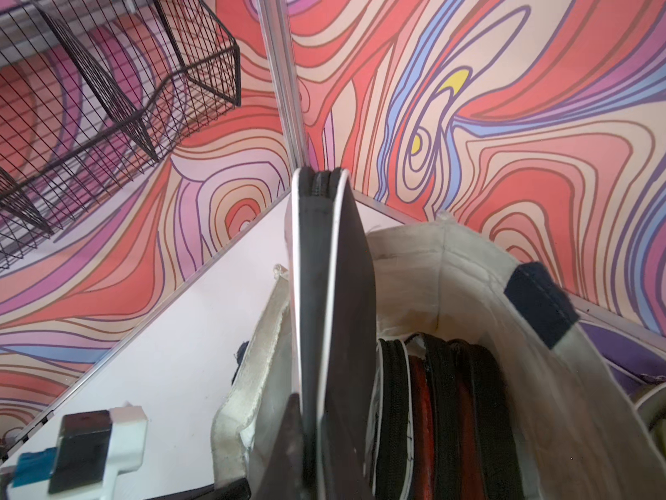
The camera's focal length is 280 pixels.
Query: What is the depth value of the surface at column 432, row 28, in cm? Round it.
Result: 37
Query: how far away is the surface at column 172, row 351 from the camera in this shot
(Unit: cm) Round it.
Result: 44
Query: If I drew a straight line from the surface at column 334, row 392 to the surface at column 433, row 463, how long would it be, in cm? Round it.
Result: 17
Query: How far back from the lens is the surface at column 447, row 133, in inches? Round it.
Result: 17
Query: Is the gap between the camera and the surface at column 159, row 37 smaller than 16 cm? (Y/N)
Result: N
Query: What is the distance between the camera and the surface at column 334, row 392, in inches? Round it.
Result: 4
